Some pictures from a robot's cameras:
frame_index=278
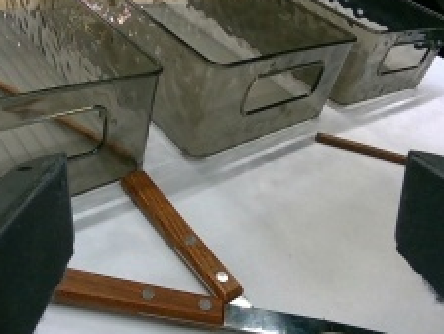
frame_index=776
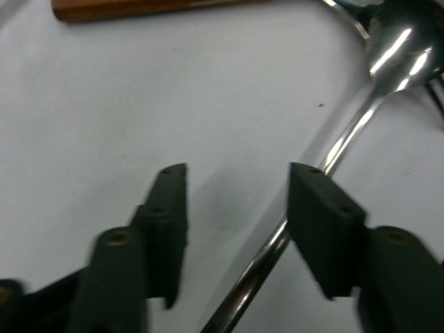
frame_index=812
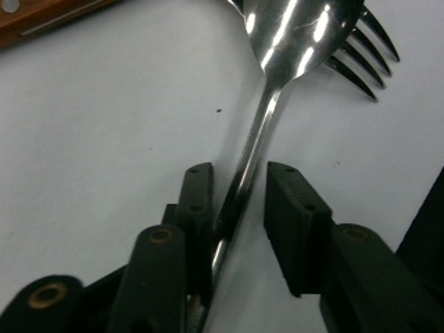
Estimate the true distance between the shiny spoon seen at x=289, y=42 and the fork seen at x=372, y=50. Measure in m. 0.031
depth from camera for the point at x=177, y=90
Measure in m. 0.109
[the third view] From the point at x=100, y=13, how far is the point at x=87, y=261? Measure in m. 0.092
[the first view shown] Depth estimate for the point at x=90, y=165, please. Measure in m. 0.239
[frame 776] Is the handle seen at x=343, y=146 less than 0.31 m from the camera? yep
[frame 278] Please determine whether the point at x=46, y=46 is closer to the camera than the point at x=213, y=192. nope
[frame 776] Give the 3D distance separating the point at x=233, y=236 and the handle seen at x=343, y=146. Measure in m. 0.062
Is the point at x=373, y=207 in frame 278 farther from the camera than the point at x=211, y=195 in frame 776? yep
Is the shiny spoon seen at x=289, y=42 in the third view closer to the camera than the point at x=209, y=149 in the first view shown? yep
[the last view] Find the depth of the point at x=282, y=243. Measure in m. 0.081
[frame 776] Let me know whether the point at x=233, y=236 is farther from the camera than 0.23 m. nope
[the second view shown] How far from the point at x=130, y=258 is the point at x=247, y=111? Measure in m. 0.090
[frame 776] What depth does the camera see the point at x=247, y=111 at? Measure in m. 0.133
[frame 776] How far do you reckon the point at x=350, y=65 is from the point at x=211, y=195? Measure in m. 0.084
